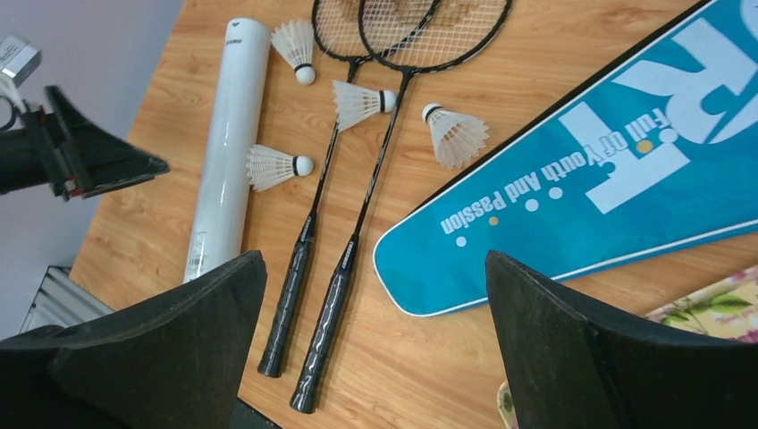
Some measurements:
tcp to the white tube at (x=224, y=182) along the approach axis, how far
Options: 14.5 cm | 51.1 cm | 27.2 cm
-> 27.2 cm
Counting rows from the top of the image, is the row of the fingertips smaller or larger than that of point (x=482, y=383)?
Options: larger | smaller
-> smaller
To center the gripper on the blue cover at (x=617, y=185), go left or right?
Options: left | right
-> right
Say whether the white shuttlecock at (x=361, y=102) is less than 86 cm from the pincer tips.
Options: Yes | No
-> Yes
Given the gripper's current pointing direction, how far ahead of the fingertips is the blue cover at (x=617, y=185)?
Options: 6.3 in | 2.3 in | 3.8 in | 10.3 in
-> 6.3 in
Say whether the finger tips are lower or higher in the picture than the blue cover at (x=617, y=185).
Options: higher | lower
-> lower
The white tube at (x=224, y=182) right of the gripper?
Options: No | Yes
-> No
